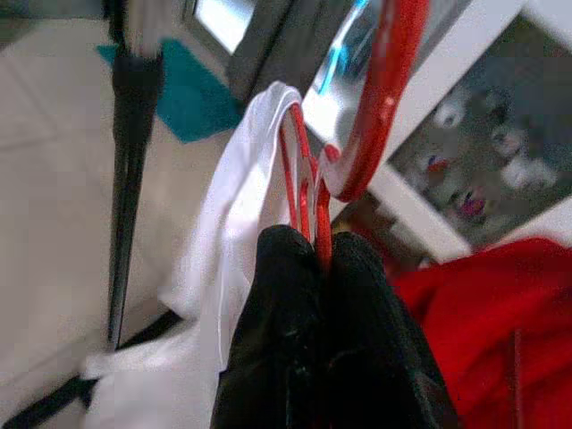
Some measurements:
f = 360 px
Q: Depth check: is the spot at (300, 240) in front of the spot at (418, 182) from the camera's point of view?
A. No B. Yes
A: B
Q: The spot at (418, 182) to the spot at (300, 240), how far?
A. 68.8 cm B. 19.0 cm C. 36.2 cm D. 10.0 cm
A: A
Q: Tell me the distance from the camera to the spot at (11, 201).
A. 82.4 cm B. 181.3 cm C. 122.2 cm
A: A
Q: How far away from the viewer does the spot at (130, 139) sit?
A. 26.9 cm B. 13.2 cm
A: A
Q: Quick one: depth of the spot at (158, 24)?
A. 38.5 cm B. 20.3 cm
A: B
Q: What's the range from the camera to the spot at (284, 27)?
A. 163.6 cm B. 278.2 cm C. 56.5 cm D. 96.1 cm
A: D
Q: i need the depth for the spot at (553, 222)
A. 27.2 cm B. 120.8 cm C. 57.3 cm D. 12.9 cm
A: C
